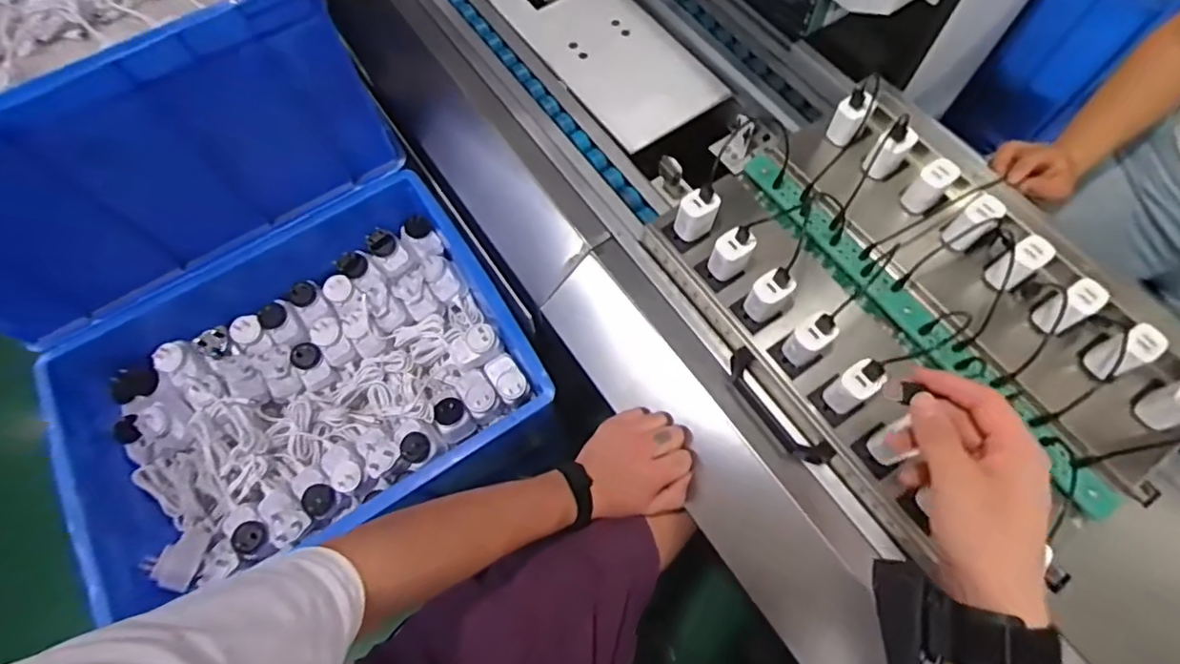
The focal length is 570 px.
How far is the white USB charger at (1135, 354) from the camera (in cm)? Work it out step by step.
Endpoints: (1087, 371), (1163, 334)
Physical span ≈ 8.0 cm
Apparent span = √((1163 - 1087)² + (371 - 334)²) = 85 px
Distance from the camera = focal length · physical span / apparent span = 570 · 8.0 / 85 = 53.6 cm
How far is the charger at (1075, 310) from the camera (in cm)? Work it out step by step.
Endpoints: (1037, 328), (1102, 286)
Physical span ≈ 7.7 cm
Apparent span = √((1102 - 1037)² + (328 - 286)²) = 77 px
Distance from the camera = focal length · physical span / apparent span = 570 · 7.7 / 77 = 57.0 cm
